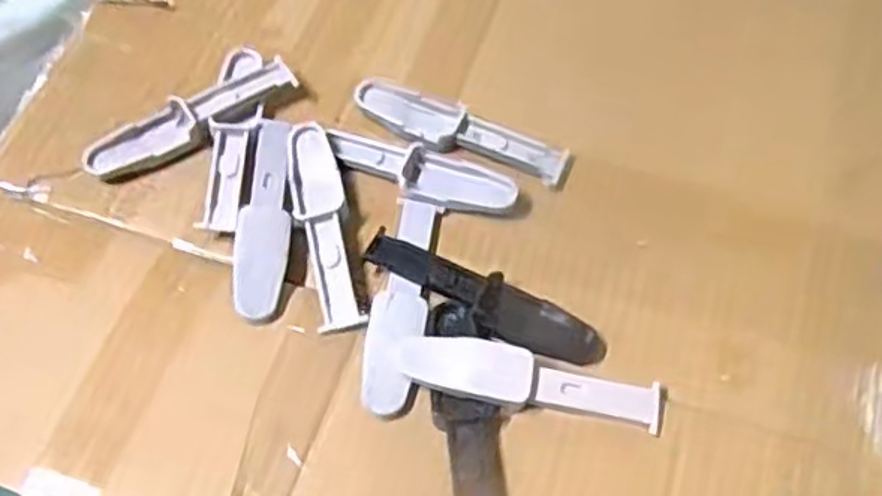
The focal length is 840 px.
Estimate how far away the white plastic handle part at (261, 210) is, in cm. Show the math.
Edges: (276, 120), (251, 322)
Real size ≈ 9.0 cm
Size in the image = √((276 - 251)² + (322 - 120)²) = 204 px
Distance = focal length × real size / size in the image = 840 × 9.0 / 204 = 37.1 cm
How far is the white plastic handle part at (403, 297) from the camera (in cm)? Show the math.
Edges: (422, 200), (378, 417)
Real size ≈ 9.1 cm
Size in the image = √((422 - 378)² + (417 - 200)²) = 221 px
Distance = focal length × real size / size in the image = 840 × 9.1 / 221 = 34.6 cm
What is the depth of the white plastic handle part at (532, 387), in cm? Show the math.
Edges: (401, 350), (663, 412)
Real size ≈ 10.6 cm
Size in the image = √((663 - 401)² + (412 - 350)²) = 269 px
Distance = focal length × real size / size in the image = 840 × 10.6 / 269 = 33.1 cm
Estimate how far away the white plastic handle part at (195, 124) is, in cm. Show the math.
Edges: (92, 177), (286, 64)
Real size ≈ 10.5 cm
Size in the image = √((286 - 92)² + (177 - 64)²) = 225 px
Distance = focal length × real size / size in the image = 840 × 10.5 / 225 = 39.2 cm
